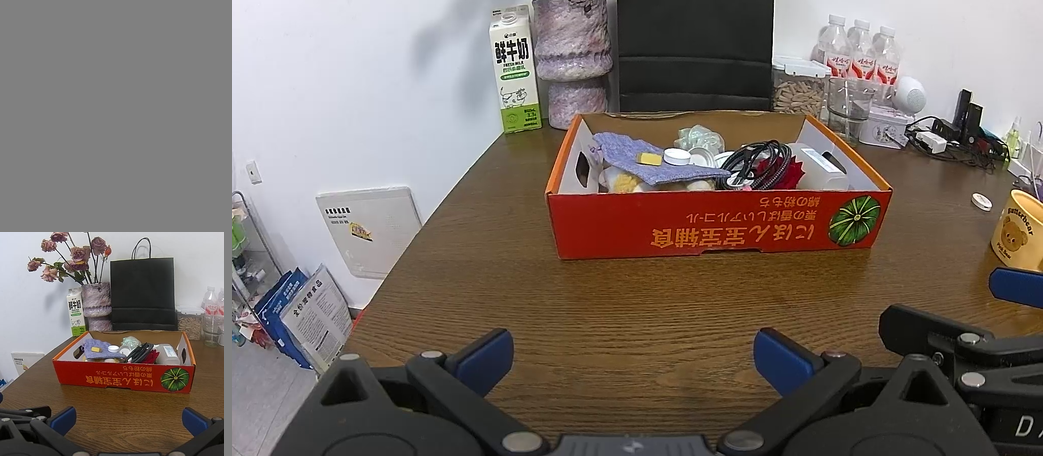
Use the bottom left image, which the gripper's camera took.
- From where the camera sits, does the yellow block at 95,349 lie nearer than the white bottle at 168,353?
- Nope
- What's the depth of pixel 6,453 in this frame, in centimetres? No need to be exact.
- Approx. 4 centimetres
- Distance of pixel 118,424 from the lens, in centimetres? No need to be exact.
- Approx. 27 centimetres
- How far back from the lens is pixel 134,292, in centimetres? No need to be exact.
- Approx. 62 centimetres
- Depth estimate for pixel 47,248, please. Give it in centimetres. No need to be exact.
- Approx. 57 centimetres
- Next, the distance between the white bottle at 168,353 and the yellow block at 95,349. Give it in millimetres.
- Approx. 183 millimetres
